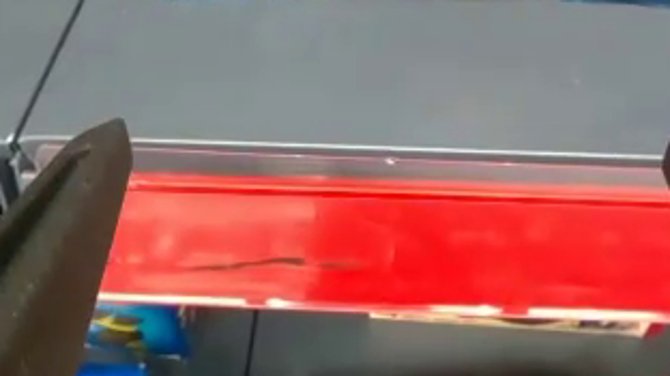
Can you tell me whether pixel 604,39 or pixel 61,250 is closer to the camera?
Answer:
That's pixel 61,250.
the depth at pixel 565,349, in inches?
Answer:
Estimated at 23 in.
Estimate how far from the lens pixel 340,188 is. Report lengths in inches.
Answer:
It's roughly 8 in from the lens.
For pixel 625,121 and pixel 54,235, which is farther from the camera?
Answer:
pixel 625,121
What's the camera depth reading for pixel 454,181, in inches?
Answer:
That's 8 in.
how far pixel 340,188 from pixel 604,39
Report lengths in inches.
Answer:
Straight line: 4 in.
